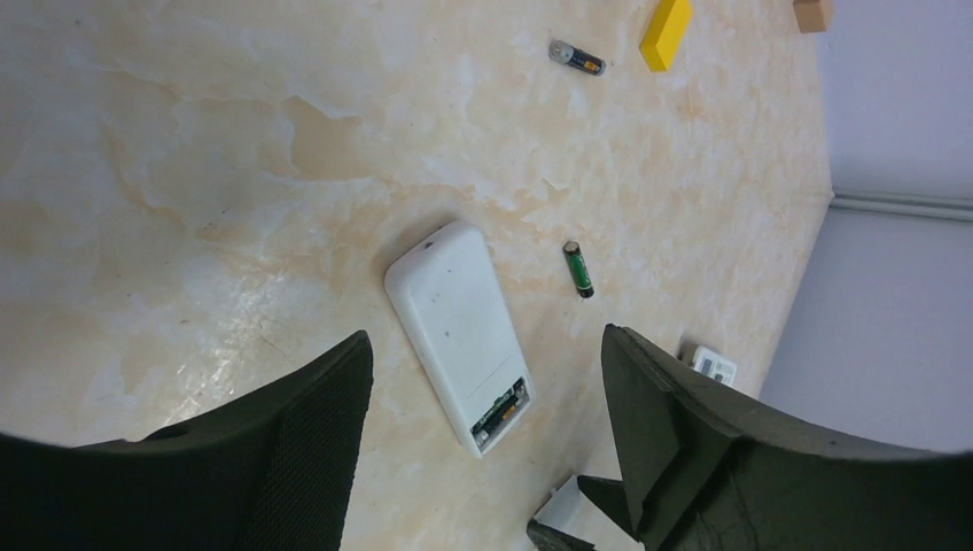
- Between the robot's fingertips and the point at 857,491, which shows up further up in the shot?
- the robot's fingertips
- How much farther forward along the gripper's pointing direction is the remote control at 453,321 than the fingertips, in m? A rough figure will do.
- 0.05 meters
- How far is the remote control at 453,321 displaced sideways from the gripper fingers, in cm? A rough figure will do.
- 2 centimeters left
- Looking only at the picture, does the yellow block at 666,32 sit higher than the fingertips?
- yes
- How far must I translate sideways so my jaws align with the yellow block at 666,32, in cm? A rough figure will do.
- 11 centimeters right
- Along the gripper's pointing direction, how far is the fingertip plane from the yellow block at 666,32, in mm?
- 252 millimeters
